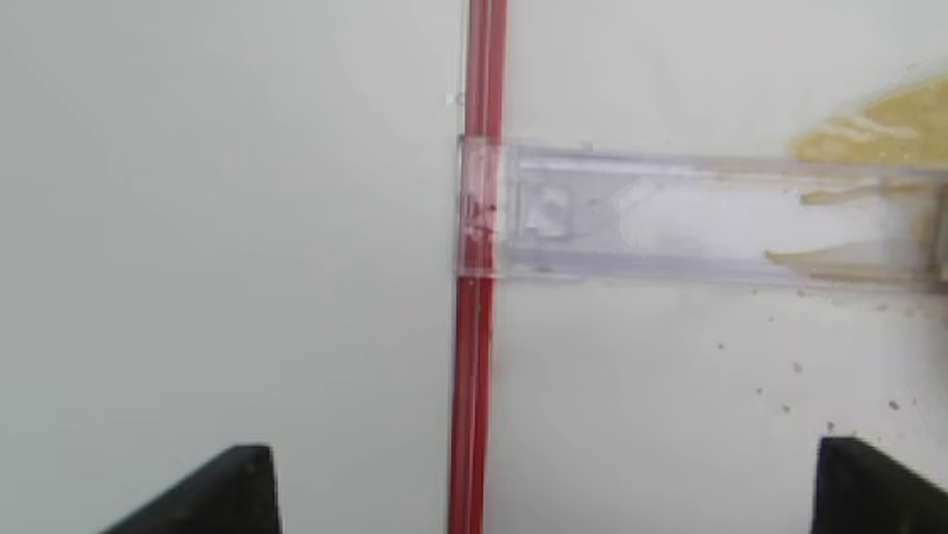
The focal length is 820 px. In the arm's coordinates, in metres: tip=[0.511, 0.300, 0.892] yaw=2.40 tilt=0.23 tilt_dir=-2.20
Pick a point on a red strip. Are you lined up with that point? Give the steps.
Red strip: pixel (489, 2)
Where the gripper would land: (551, 345)
Gap right in the picture ≈ -0.017 m
Gap up in the picture ≈ 0.096 m
Picture right, in the arm's axes = (cos(yaw), sin(yaw)) = (cos(2.40), sin(2.40)) = (-0.737, 0.675)
Picture up, in the arm's axes = (-sin(yaw), cos(yaw)) = (-0.675, -0.737)
Move = gap right × picture right + gap up × picture up = -0.017 × (-0.737, 0.675) + 0.096 × (-0.675, -0.737) = (-0.052, -0.082) m
New position = tip + move = (0.511, 0.300) + (-0.052, -0.082) = (0.459, 0.218) m
Distance to move = √((-0.052)² + (-0.082)²) = 0.097 m
Lined up (within 0.02 m)? 0.097 ≥ 0.02, so no
